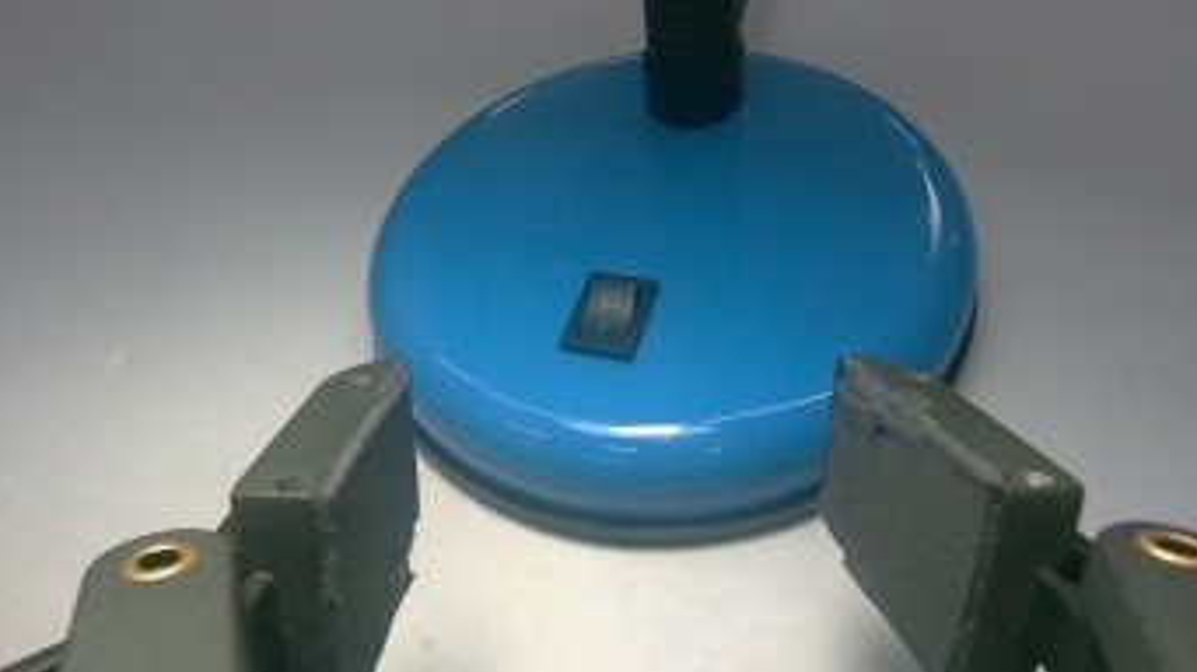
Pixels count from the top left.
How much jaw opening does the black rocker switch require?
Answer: 0.014m
